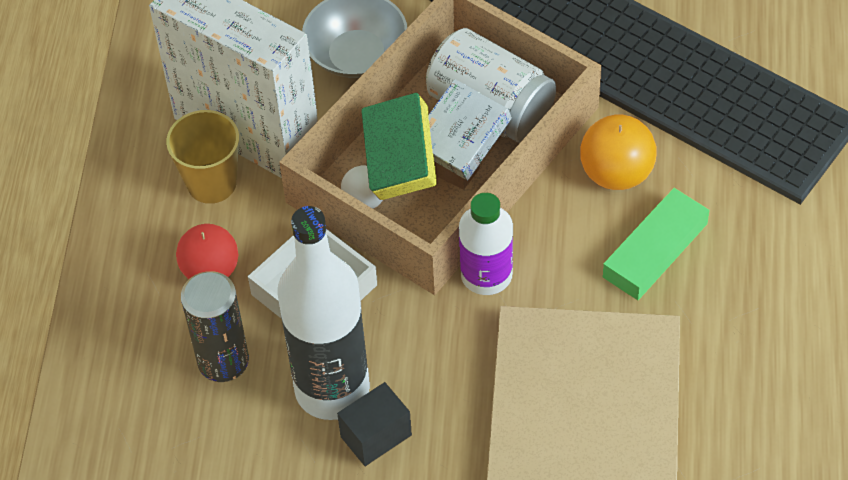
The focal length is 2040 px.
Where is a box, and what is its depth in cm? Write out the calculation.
Position in the image: (465, 128)
Edge pixels: (437, 162), (484, 96)
Size in the image = √((484 - 437)² + (162 - 96)²) = 81 px
Physical size ≈ 8.7 cm
Distance from the camera = focal length × physical size / size in the image = 2040 × 8.7 / 81 = 219.1 cm
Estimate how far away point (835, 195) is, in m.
2.168
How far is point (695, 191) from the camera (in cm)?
217.7
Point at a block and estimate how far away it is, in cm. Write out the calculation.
Position in the image: (655, 244)
Edge pixels: (616, 286), (694, 200)
Size in the image = √((694 - 616)² + (286 - 200)²) = 116 px
Physical size ≈ 12.8 cm
Distance from the camera = focal length × physical size / size in the image = 2040 × 12.8 / 116 = 225.1 cm
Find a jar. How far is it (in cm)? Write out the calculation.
Position in the image: (493, 79)
Edge pixels: (434, 53), (543, 116)
Size in the image = √((543 - 434)² + (116 - 53)²) = 126 px
Physical size ≈ 13.6 cm
Distance from the camera = focal length × physical size / size in the image = 2040 × 13.6 / 126 = 220.2 cm
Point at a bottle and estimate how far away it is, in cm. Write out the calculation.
Position in the image: (486, 245)
Edge pixels: (460, 243), (512, 243)
Size in the image = 512 - 460 = 52 px
Physical size ≈ 5.2 cm
Distance from the camera = focal length × physical size / size in the image = 2040 × 5.2 / 52 = 204.0 cm
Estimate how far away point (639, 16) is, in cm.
229.4
